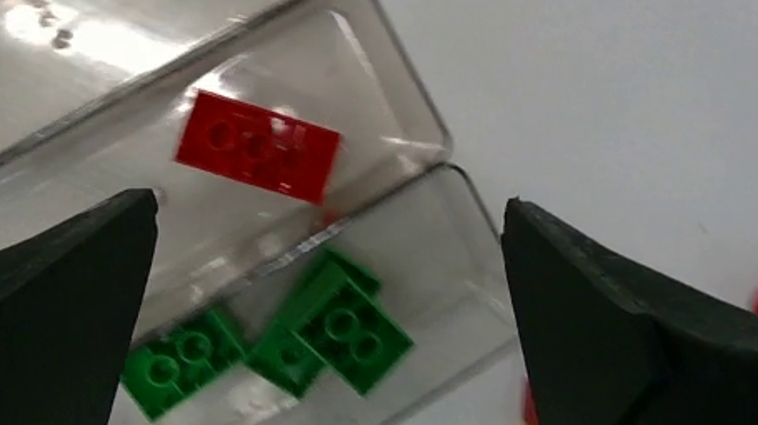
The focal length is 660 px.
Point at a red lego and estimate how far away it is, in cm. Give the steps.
Position in the image: (239, 140)
Edges: (187, 125), (330, 169)
Apparent span = √((330 − 187)² + (169 − 125)²) = 150 px
True span ≈ 6.2 cm
Distance from the camera = focal length × true span ÷ apparent span = 660 × 6.2 ÷ 150 = 27.3 cm
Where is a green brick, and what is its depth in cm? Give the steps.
Position in the image: (179, 364)
Edges: (132, 394), (235, 323)
Apparent span = √((235 − 132)² + (394 − 323)²) = 125 px
True span ≈ 5.0 cm
Distance from the camera = focal length × true span ÷ apparent span = 660 × 5.0 ÷ 125 = 26.4 cm
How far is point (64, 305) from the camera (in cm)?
10.5
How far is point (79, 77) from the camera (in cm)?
28.1
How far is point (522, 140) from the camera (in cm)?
31.7
